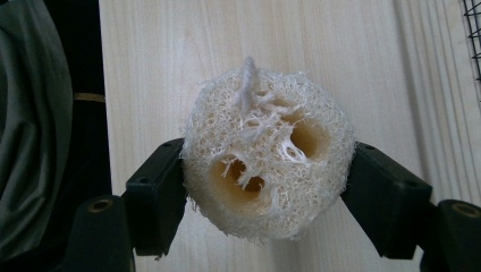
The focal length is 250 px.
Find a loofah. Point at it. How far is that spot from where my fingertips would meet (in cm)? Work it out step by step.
Where the fingertips would meet: at (259, 150), depth ~ 11.2 cm
Loofah: at (268, 151), depth ~ 7.1 cm
Forward = object depth - fingertip depth = 7.1 - 11.2 = -4.1 cm
Right of the fingertips ~ -0.1 cm
Down from the fingertips ~ -0.2 cm
Total distance = sqrt(forward**2 + right**2 + down**2) = sqrt((-4.1)**2 + (-0.1)**2 + (-0.2)**2) = 4.1 cm
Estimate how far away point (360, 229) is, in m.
0.152
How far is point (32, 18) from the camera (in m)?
0.293
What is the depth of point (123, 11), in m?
0.188
